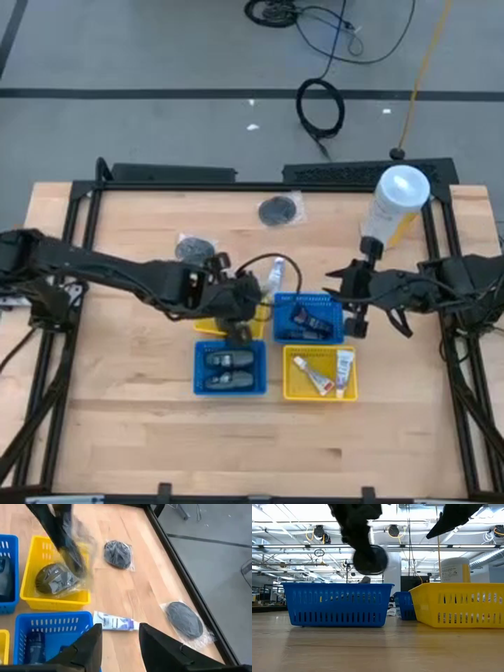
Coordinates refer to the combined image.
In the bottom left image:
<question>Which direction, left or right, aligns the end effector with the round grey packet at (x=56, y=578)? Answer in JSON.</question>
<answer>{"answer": "left"}</answer>
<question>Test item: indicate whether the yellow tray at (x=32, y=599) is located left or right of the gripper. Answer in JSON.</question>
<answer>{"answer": "left"}</answer>
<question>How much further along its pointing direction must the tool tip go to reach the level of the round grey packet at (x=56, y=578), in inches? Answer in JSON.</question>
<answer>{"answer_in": 8.9}</answer>
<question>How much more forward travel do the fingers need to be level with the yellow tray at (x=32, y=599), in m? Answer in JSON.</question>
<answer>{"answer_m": 0.154}</answer>
